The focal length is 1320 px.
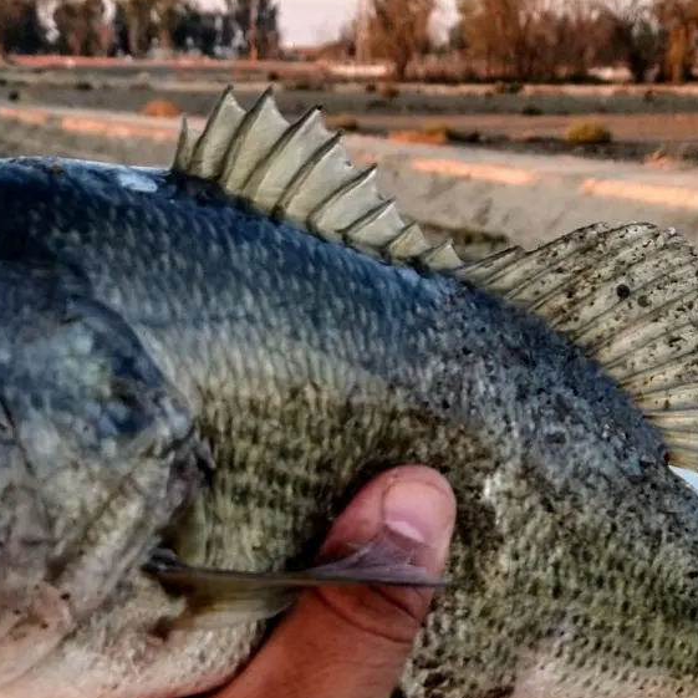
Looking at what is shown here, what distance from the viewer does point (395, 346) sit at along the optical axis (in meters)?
2.31

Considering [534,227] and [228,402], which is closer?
[228,402]

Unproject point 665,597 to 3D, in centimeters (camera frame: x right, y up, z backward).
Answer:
(63, -49, -256)

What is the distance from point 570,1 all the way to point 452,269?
251ft

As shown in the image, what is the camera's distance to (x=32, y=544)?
1853 millimetres

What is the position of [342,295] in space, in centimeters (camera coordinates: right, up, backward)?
(-1, 9, -229)

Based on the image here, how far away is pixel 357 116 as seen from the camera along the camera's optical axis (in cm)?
4576

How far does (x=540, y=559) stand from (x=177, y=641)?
29.7 inches

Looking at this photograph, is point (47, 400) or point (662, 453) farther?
point (662, 453)

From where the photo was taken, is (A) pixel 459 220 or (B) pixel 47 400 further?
(A) pixel 459 220

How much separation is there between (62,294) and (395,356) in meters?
0.60

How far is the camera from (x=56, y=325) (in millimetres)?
1969

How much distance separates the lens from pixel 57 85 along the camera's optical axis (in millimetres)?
66194

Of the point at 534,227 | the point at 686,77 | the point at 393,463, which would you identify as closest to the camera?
the point at 393,463

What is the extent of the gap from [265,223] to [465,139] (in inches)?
1353

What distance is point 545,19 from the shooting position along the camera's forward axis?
74.6 meters

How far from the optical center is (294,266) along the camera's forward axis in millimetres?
2258

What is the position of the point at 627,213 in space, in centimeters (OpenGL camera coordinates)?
(468, 226, -2219)

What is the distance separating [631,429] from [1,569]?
4.25 feet

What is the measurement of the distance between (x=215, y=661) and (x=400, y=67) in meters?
78.7

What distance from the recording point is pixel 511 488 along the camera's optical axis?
2.37 metres

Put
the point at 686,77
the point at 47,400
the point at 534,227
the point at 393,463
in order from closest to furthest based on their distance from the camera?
1. the point at 47,400
2. the point at 393,463
3. the point at 534,227
4. the point at 686,77

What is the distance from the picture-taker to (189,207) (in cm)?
221
